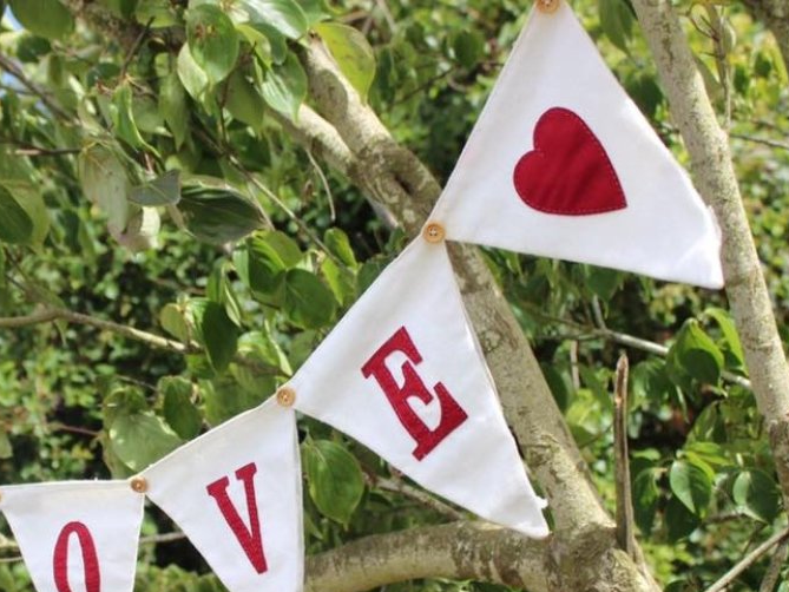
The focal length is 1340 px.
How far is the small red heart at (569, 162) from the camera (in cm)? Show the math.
Edges: (512, 181), (620, 181)
Actual span ≈ 9.8 cm
Apparent span = 620 − 512 = 108 px
Distance from the camera = focal length × actual span / apparent span = 1340 × 9.8 / 108 = 121.6 cm
